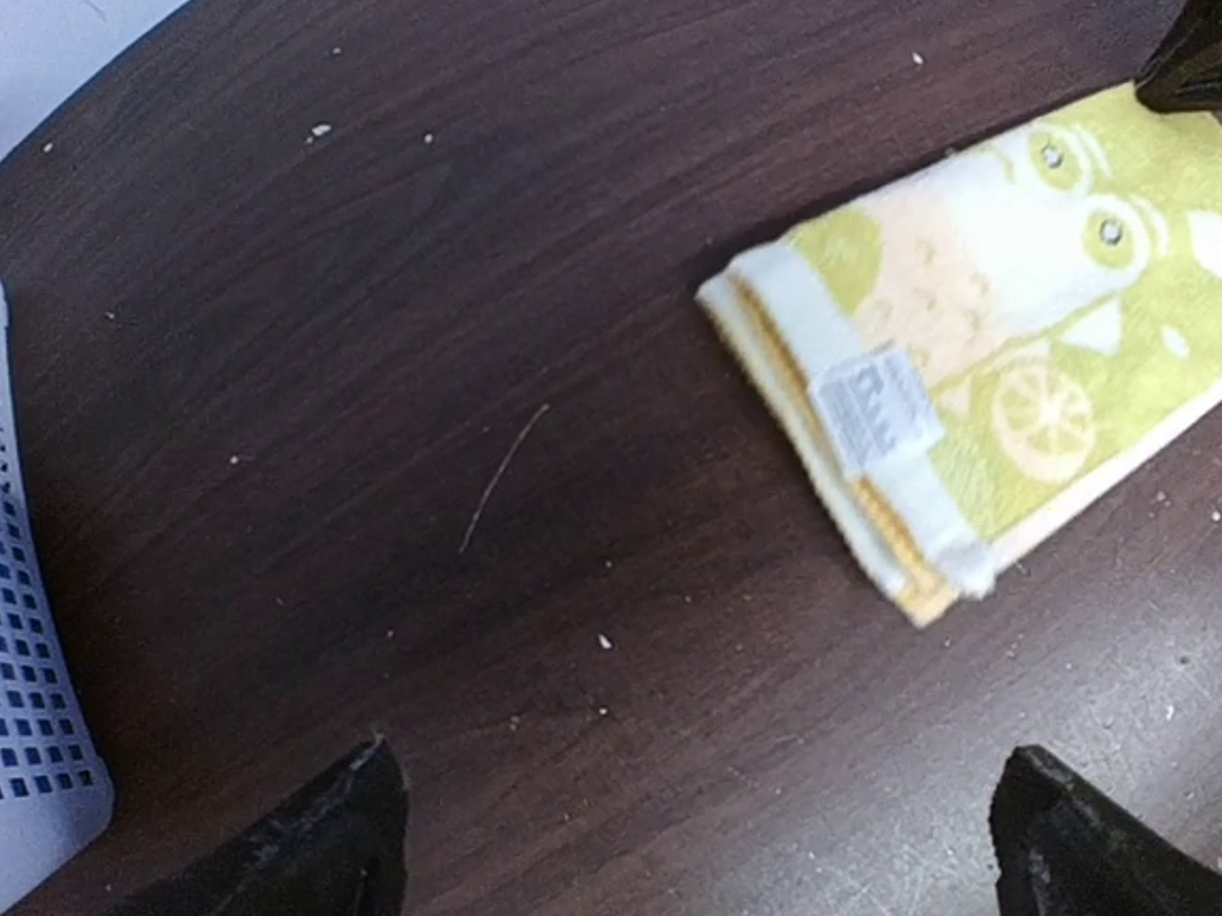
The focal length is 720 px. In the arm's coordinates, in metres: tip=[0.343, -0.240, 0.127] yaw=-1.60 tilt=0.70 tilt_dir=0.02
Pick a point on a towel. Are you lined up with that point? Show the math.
Towel: pixel (987, 336)
Where the gripper would land, going straight down: (714, 707)
Error right in the picture ≈ 0.090 m
Error up in the picture ≈ 0.116 m
Picture right, in the arm's axes = (cos(yaw), sin(yaw)) = (cos(-1.60), sin(-1.60)) = (-0.029, -1.000)
Picture up, in the arm's axes = (-sin(yaw), cos(yaw)) = (1.000, -0.029)
Move = error right × picture right + error up × picture up = 0.090 × (-0.029, -1.000) + 0.116 × (1.000, -0.029) = (0.113, -0.093) m
Goal = tip + move = (0.343, -0.240) + (0.113, -0.093) = (0.456, -0.333) m
Distance to move = √(0.113² + (-0.093)²) = 0.146 m
Lined up (within 0.02 m)? 0.146 ≥ 0.02, so no
